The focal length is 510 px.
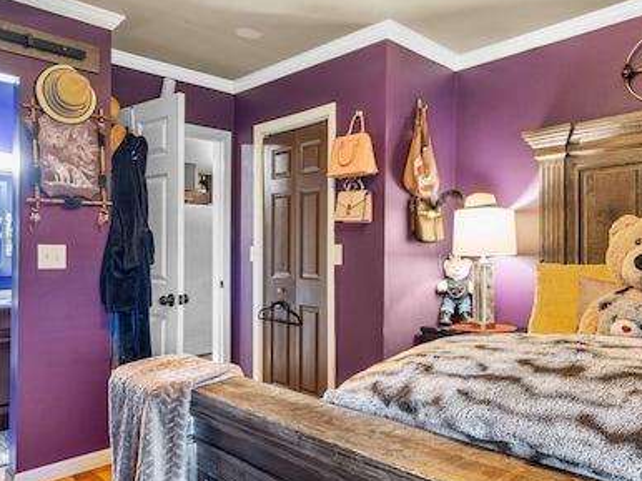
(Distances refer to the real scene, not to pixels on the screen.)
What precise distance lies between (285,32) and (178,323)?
6.25ft

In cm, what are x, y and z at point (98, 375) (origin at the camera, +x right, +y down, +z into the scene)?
(-123, 77, 307)

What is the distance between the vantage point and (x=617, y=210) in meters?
2.48

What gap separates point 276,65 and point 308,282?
1585 millimetres

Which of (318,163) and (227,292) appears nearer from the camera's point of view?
(318,163)

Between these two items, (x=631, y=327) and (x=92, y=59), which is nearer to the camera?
(x=631, y=327)

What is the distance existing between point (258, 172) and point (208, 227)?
1.19 metres

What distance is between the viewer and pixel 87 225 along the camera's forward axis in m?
3.05

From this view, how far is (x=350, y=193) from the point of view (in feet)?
10.2

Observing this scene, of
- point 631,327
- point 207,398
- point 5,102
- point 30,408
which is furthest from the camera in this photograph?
point 5,102

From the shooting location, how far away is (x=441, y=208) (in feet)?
10.6

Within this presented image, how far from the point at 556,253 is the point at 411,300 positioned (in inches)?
35.6

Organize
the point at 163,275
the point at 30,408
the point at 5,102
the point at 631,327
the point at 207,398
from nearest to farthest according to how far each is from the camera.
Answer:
the point at 207,398
the point at 631,327
the point at 30,408
the point at 163,275
the point at 5,102

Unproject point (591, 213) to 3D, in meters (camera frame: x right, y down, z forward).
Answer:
(1.46, -0.14, 2.58)

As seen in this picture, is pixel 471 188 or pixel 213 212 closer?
pixel 471 188

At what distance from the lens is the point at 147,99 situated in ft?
12.5

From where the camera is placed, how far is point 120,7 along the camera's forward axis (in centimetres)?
301

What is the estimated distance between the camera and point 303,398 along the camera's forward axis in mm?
988

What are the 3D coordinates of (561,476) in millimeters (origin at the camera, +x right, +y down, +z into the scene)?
(286, 281, 571)

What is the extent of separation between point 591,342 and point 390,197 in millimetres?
2253

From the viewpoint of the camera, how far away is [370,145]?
2.98 metres

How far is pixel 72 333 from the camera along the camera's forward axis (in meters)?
2.98

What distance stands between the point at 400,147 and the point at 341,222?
0.60 meters
